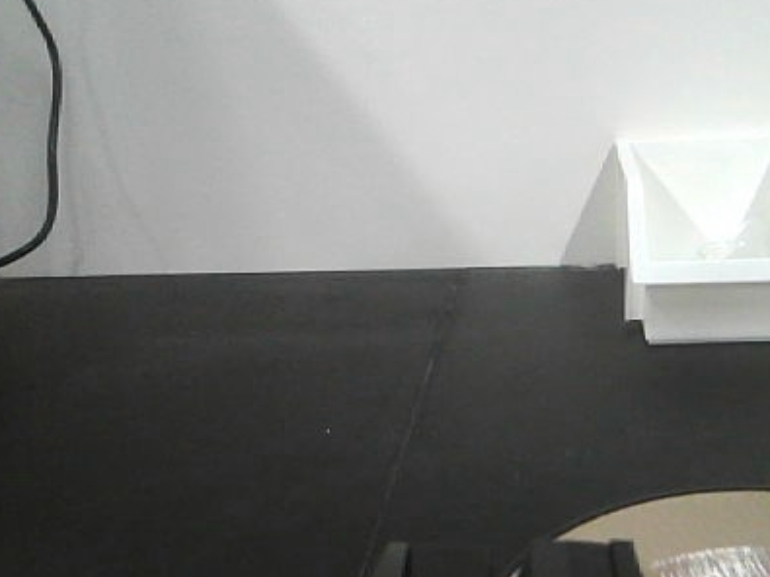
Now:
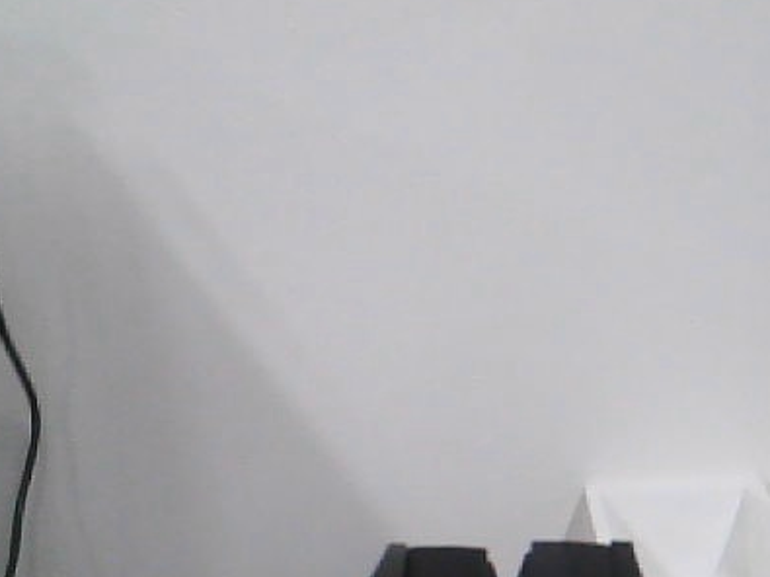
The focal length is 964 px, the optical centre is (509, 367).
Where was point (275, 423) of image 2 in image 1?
[299, 66]
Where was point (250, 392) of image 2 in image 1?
[270, 31]
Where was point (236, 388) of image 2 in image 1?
[256, 27]
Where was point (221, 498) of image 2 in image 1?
[250, 144]
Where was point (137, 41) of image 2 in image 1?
out of view
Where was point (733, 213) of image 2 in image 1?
out of view
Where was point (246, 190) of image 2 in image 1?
out of view
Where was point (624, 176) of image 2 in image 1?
out of view
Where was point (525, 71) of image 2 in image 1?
out of view
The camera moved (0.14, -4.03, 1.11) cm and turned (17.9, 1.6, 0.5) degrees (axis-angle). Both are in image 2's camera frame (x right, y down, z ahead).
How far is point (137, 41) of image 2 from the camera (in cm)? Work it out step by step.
Same point in image 1: out of view, so can't triangulate
Depth by eye: about 84.7 cm
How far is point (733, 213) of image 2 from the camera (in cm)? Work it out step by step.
Same point in image 1: out of view, so can't triangulate
Depth by eye: about 84.8 cm
